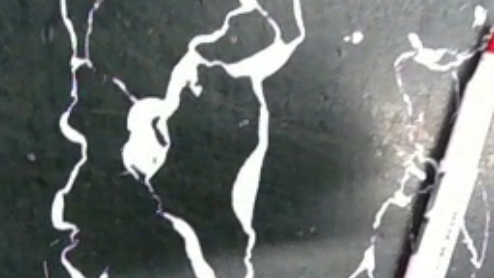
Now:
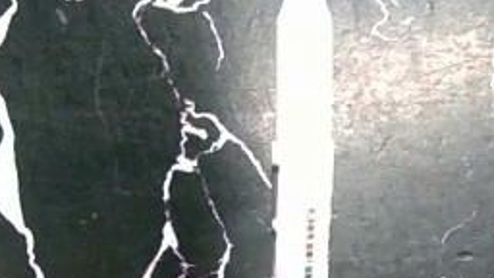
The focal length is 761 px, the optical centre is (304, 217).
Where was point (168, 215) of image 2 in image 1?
[373, 241]
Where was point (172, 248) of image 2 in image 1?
[368, 270]
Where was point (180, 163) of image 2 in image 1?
[396, 197]
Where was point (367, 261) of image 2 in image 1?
out of view
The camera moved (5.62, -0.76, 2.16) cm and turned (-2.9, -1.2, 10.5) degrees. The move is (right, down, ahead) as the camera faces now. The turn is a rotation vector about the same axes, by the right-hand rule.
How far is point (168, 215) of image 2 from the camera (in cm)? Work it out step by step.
In image 1: (373, 241)
Lens distortion: small
Without the rotation = (373, 241) rotated by (2.9, 1.2, -10.5) degrees = (389, 188)
Shift in x = 389 − 168 = 221 px
Pixels from centre = 389 − 304 = 85 px
Depth = (focal length × move right − pixels from centre × move ahead) ÷ shift = (761 × 5.62 − 85 × 2.16) ÷ 221 = (4276.82 − 183.6) ÷ 221 = 4093.22 ÷ 221 = 18.5 cm
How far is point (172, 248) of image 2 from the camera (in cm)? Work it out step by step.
In image 1: (368, 270)
Lens distortion: small
Without the rotation = (368, 270) rotated by (2.9, 1.2, -10.5) degrees = (389, 218)
Shift in x = 389 − 172 = 217 px
Pixels from centre = 389 − 304 = 85 px
Depth = (focal length × move right − pixels from centre × move ahead) ÷ shift = (761 × 5.62 − 85 × 2.16) ÷ 217 = (4276.82 − 183.6) ÷ 217 = 4093.22 ÷ 217 = 18.9 cm
